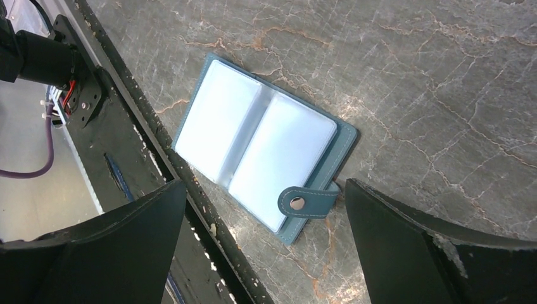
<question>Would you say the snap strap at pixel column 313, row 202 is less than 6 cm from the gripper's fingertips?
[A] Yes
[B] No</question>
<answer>A</answer>
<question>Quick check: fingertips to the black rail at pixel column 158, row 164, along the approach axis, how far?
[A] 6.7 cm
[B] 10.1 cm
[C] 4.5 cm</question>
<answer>B</answer>
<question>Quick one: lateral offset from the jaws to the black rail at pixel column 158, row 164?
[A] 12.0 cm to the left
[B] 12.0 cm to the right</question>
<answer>A</answer>
